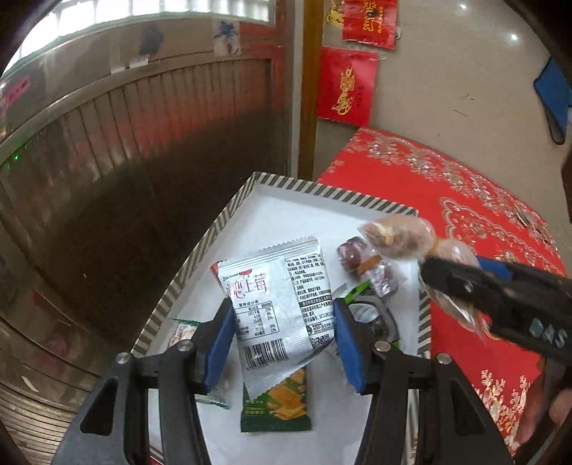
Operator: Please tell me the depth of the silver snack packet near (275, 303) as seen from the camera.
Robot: 4.3 in.
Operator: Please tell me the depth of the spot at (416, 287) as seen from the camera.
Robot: 7.7 in.
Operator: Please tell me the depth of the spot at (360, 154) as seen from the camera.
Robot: 16.6 in.
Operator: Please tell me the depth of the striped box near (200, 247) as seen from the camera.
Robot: 7.9 in.
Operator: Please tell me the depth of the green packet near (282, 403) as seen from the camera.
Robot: 5.2 in.
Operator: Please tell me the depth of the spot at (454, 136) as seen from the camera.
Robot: 18.0 in.
